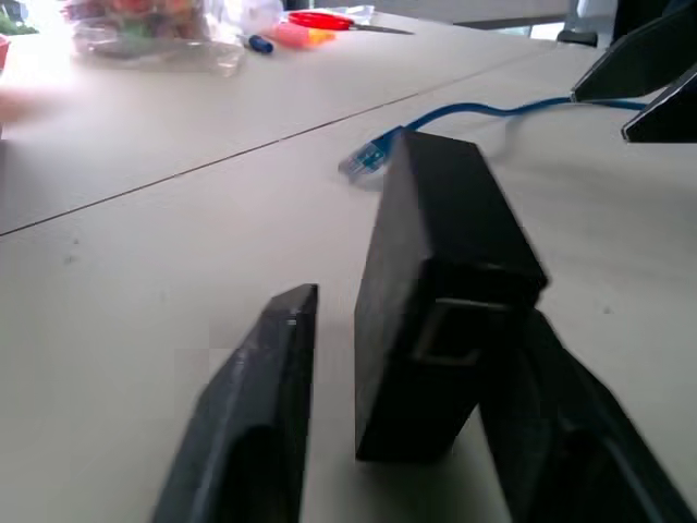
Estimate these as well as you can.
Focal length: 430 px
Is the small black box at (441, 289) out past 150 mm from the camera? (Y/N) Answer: N
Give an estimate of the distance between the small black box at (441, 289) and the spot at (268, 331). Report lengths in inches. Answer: 1.2
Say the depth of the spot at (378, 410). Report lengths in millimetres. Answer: 83
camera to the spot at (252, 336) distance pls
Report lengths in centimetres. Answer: 7.2
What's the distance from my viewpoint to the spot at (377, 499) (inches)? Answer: 3.4
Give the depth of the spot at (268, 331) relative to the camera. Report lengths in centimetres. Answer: 7.2
